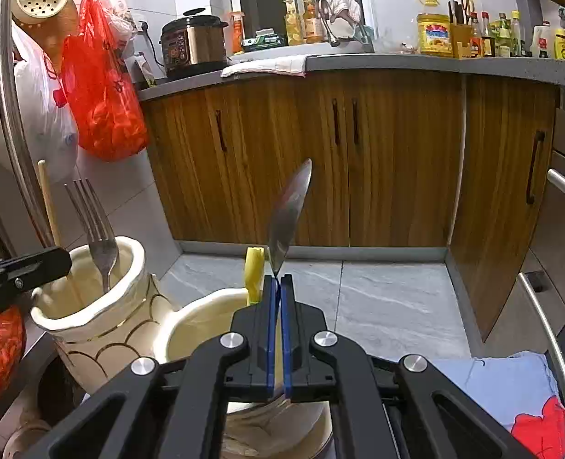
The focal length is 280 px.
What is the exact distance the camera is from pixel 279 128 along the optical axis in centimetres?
90.0

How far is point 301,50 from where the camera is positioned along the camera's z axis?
47.61 inches

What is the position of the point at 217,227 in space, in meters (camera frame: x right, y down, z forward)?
(-0.277, -0.006, 1.184)

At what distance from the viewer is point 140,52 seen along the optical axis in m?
0.893

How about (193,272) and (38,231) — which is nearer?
(38,231)

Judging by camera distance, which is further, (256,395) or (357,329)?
(357,329)

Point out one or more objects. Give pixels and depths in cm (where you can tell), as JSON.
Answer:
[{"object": "yellow plastic utensil", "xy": [254, 273], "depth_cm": 14.8}, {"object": "metal spoon", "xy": [289, 214]}]

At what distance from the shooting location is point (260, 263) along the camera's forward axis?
149 millimetres

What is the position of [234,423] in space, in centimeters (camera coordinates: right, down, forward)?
(-2.1, 8.8, 10.5)

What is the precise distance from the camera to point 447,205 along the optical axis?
899 millimetres

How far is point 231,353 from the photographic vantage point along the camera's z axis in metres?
0.074

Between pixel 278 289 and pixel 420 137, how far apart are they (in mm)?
885

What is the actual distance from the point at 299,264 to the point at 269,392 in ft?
3.668

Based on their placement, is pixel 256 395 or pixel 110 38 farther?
pixel 110 38

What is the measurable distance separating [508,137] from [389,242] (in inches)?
24.86

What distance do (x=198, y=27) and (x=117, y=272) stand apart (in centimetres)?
109.7

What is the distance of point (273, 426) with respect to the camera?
0.112 meters

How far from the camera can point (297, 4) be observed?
3.854ft
